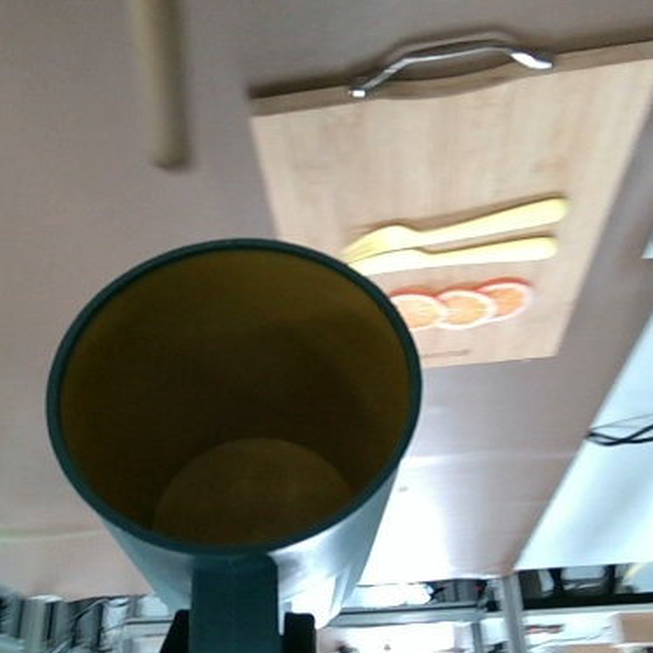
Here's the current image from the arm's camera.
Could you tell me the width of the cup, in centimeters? 6.6 cm.
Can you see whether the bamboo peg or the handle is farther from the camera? The bamboo peg.
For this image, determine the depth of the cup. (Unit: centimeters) 19.7 cm.
